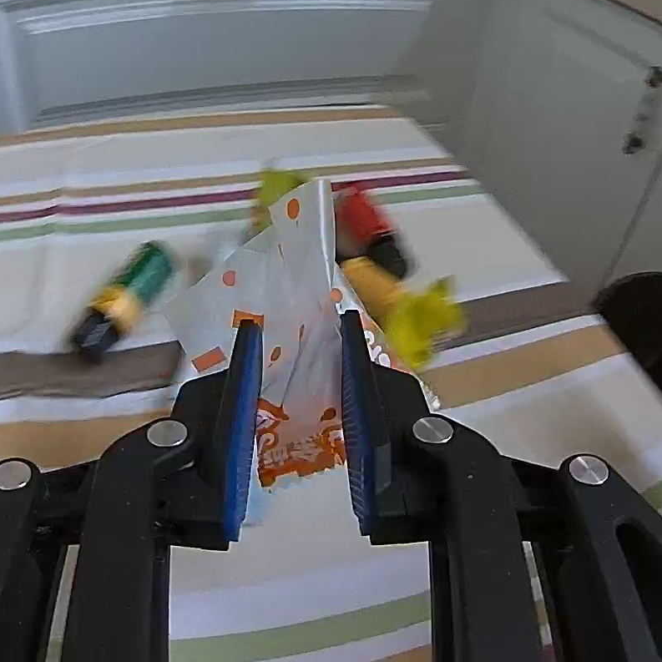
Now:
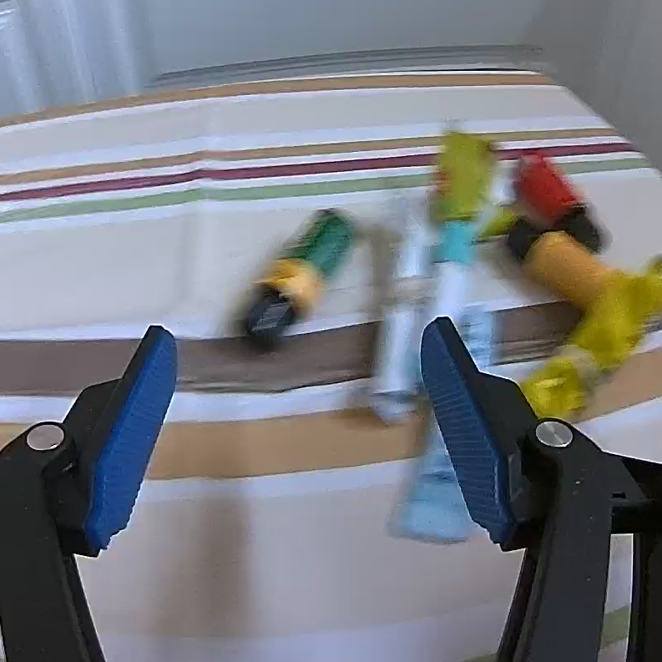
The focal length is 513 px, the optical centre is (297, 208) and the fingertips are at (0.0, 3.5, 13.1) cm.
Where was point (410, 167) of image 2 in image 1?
[242, 200]
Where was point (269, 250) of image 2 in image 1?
[103, 278]
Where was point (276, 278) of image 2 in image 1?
[101, 302]
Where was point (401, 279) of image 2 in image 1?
[206, 302]
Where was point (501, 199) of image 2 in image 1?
[319, 229]
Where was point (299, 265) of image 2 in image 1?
[121, 291]
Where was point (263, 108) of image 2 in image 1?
[117, 148]
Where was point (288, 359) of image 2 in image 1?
[109, 370]
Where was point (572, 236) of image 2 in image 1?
[374, 262]
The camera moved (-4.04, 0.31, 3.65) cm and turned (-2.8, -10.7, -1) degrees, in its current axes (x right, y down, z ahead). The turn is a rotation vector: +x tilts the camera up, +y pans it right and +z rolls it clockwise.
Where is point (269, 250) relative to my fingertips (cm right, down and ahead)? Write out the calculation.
In image 1: (103, 278)
Lens distortion: too large to triangulate
Depth by eye ≈ 24.3 cm
Right of the camera = (x - centre x) · depth / focal length = (269 - 297) · 24.3 / 513 = -1.3 cm
Down from the camera = (y - centre y) · depth / focal length = (250 - 208) · 24.3 / 513 = 2.0 cm
Offset = (right, down, depth) - fingertips = (-1.3, 2.0, 24.3) - (0.0, 3.5, 13.1) = (-1.3, -1.5, 11.2) cm
If I closed now, would that point be between the fingertips? no
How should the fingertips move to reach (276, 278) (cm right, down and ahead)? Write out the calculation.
In image 1: (101, 302)
Lens distortion: too large to triangulate
Depth by eye ≈ 20.1 cm
Right of the camera = (x - centre x) · depth / focal length = (276 - 297) · 20.1 / 513 = -0.8 cm
Down from the camera = (y - centre y) · depth / focal length = (278 - 208) · 20.1 / 513 = 2.7 cm
Offset = (right, down, depth) - fingertips = (-0.8, 2.7, 20.1) - (0.0, 3.5, 13.1) = (-0.8, -0.8, 7.0) cm
If I closed now, would that point be between the fingertips? no
